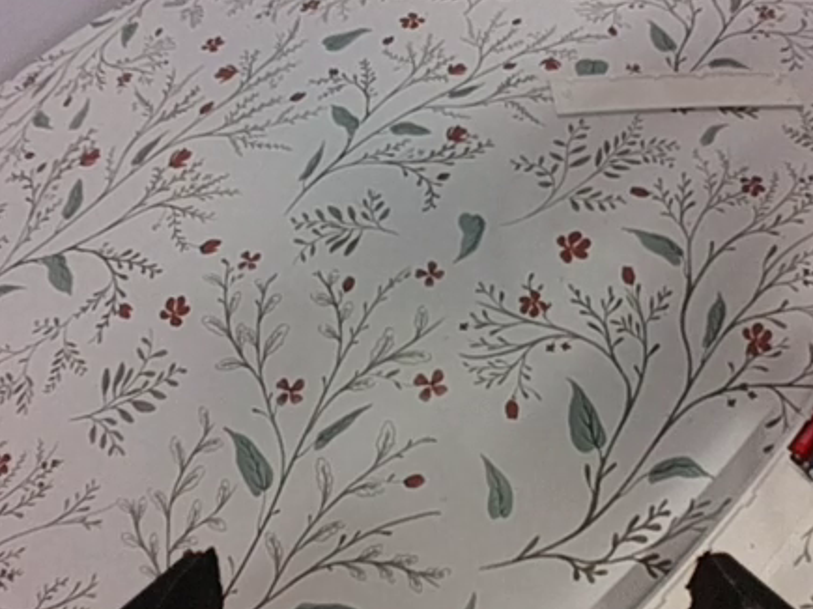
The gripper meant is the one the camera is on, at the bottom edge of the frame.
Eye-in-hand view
- the white strip at (585, 96) left/right from fingers: Right by 7.2 cm.
- the white strip at (585, 96) along-axis offset from the fingertips: 29.0 cm.
